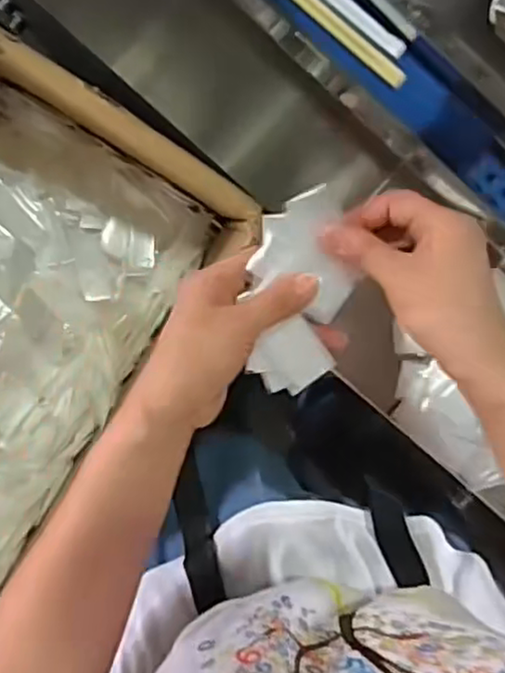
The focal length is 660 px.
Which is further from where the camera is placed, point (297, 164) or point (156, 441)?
point (297, 164)

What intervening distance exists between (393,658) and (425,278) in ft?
0.629

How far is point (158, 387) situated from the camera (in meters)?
0.364

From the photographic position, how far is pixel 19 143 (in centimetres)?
63.0

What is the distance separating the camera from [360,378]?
727 mm

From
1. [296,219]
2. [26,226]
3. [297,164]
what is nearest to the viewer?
[296,219]

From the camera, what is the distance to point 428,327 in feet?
1.232

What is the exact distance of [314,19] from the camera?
0.505 meters

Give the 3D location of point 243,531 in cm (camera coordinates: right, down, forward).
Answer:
(-0.7, 13.2, 46.3)

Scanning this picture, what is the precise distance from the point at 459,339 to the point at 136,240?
0.352m

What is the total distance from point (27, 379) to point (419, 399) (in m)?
0.377

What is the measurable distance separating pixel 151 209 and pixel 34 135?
0.138 metres

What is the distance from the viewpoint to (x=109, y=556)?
14.62 inches

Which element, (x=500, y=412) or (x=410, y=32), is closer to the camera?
(x=500, y=412)

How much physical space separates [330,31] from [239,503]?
1.219ft

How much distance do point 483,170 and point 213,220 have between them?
9.51 inches

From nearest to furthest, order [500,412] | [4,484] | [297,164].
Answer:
[500,412], [4,484], [297,164]

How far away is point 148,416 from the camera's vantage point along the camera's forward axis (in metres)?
0.355

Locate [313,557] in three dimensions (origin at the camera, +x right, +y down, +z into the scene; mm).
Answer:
(38, 141, 444)

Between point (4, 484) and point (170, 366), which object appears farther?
point (4, 484)

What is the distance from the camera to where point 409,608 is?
34.4cm

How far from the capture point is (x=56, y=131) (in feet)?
2.022

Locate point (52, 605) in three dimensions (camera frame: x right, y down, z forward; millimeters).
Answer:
(-107, 142, 354)
